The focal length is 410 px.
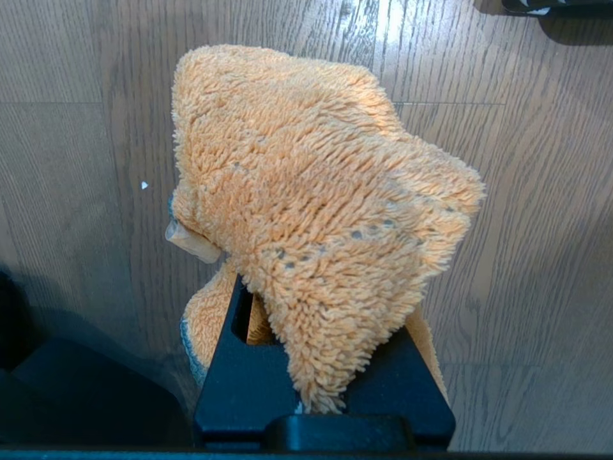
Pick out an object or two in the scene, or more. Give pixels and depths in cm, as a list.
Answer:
- floor (16,147): 39.3 cm

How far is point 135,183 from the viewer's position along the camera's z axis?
1.356ft

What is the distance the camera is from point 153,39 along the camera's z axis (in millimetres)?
357

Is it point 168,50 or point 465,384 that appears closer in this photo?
point 168,50

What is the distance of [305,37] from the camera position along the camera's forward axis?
1.184 ft

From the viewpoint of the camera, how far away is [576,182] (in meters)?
0.429

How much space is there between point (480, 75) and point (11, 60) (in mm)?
430

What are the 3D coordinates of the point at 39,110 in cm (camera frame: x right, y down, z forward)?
(-26.1, -11.7, 37.8)

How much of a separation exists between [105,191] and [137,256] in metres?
0.081

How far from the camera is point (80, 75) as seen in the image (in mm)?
367

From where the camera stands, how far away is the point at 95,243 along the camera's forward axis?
1.448ft

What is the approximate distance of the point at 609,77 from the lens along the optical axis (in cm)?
38.6

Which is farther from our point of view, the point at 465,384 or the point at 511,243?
the point at 465,384

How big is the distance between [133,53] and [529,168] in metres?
0.391

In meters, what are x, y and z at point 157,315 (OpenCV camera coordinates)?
(-0.181, 0.104, 0.485)

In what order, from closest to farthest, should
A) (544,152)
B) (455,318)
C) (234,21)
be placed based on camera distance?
(234,21), (544,152), (455,318)

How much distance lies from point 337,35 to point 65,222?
0.340 metres

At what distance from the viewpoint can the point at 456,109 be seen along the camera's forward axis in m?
0.393
